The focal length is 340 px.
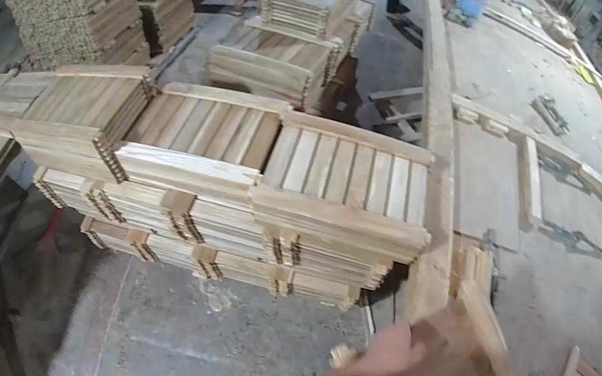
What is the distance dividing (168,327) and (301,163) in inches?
40.08

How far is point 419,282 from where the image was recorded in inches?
30.44

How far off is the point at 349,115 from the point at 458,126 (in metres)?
0.96

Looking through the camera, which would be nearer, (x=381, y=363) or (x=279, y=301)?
(x=381, y=363)

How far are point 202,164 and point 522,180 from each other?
41.49 inches

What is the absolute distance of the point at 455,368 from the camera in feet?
1.55

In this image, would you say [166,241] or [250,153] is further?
[166,241]

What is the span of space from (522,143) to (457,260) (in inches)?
24.06

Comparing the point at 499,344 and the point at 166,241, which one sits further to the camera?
the point at 166,241

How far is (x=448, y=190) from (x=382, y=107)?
128.7cm

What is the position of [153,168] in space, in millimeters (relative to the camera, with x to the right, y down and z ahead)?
(-378, -63, 815)

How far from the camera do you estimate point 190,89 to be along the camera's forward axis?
3.140 feet

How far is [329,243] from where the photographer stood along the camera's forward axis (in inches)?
33.13

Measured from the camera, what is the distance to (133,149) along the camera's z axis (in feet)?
2.69

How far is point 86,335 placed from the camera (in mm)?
1231

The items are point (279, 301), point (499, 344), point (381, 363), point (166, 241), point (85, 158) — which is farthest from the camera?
point (279, 301)

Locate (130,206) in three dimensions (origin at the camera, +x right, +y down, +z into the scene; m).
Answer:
(-0.519, 0.036, 0.937)

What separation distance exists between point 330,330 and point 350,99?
1416mm

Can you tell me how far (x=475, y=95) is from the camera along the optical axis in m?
1.25

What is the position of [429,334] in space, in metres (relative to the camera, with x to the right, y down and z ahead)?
(0.214, 0.238, 0.493)

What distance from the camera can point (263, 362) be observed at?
129.9 centimetres

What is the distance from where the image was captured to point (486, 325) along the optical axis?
49.5 cm

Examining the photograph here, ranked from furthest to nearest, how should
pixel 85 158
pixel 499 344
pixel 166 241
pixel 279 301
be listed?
pixel 279 301
pixel 166 241
pixel 85 158
pixel 499 344
